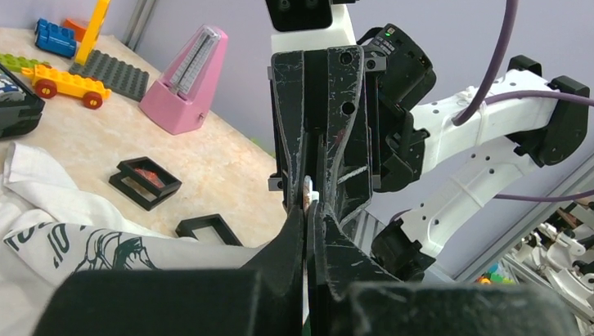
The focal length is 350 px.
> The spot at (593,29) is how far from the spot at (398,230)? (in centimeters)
Somewhere around 56.6 centimetres.
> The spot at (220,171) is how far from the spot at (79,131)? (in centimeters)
Somewhere around 23.2 centimetres.
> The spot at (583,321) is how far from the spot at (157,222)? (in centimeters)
Somewhere around 155.6 centimetres.
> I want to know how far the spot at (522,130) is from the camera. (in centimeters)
The spot at (522,130) sits about 40.6 centimetres away.
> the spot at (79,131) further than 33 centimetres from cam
Yes
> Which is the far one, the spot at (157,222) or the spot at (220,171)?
the spot at (220,171)
